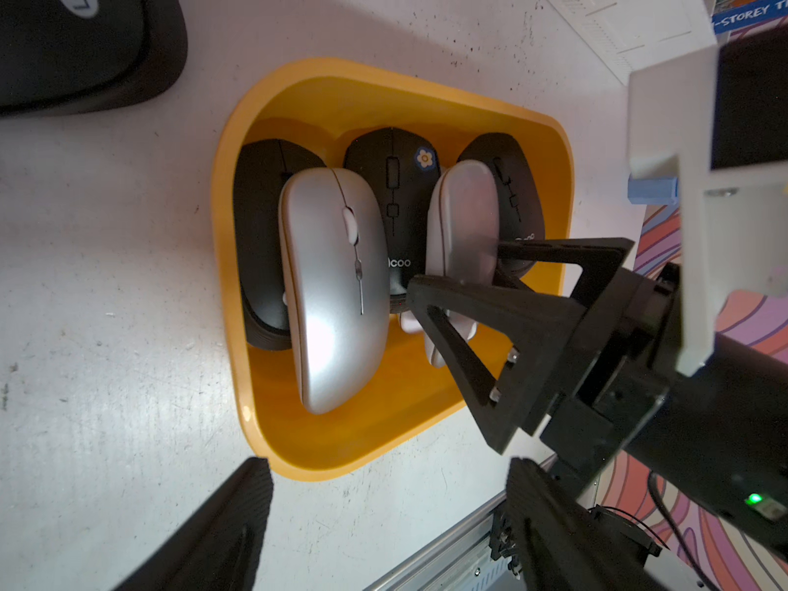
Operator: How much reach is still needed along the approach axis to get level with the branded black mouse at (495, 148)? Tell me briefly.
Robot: 160 mm or so.
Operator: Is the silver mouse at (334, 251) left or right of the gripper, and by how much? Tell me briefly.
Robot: Best guess: 22 mm to the left.
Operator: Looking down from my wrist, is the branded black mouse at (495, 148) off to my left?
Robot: No.
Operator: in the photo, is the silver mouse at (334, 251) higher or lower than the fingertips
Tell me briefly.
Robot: In the photo, the silver mouse at (334, 251) appears higher than the fingertips.
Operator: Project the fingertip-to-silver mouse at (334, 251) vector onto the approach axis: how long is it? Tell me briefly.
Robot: That'd be 70 mm.
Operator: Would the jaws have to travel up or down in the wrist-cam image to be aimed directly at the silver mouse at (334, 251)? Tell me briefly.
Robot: That's a move up.
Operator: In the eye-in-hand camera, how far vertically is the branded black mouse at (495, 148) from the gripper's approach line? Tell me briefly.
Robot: Moving 69 mm up aligns it.
